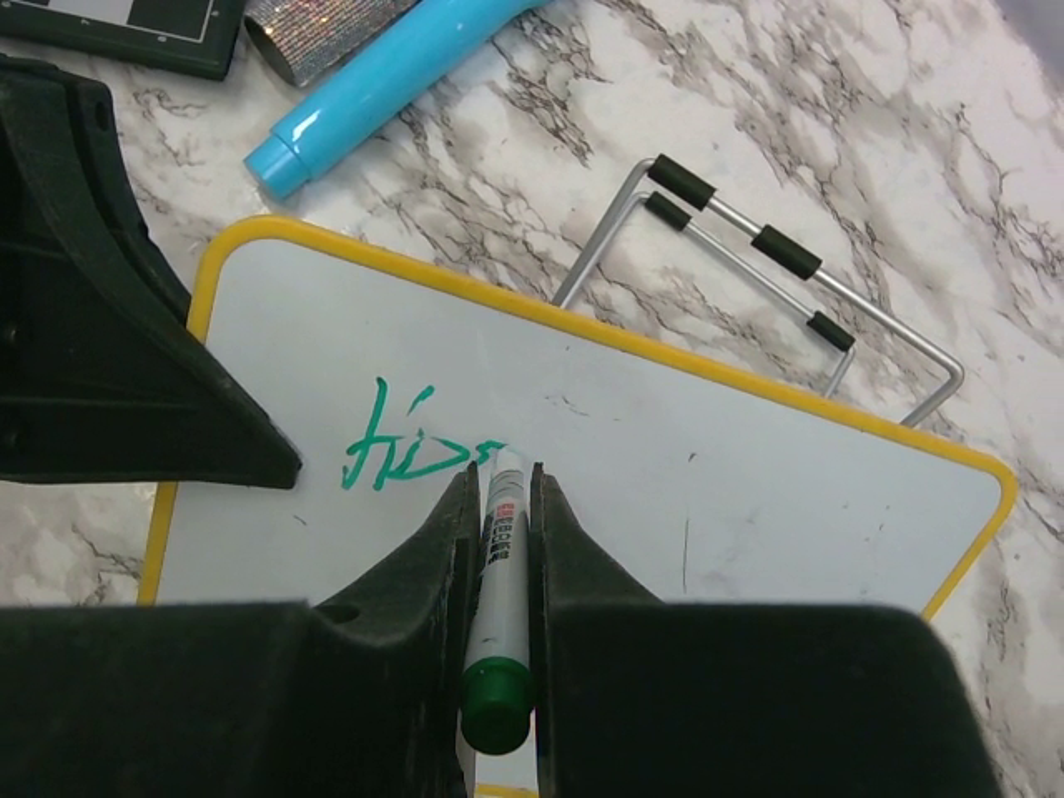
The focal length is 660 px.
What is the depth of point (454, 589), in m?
0.091
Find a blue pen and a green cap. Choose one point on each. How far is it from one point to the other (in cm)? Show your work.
Blue pen: at (441, 32), depth ≈ 33.5 cm
Green cap: at (496, 682), depth ≈ 8.6 cm
Gap across the image ≈ 23.3 cm
Depth gap = 33.5 - 8.6 = 24.9 cm
Straight-line distance = √(gap across the image² + depth gap²) = √(23.3² + 24.9²) = 34.1 cm
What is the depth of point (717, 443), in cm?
21.8
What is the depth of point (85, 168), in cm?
16.8
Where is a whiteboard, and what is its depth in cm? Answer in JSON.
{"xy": [733, 486], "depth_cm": 22.6}
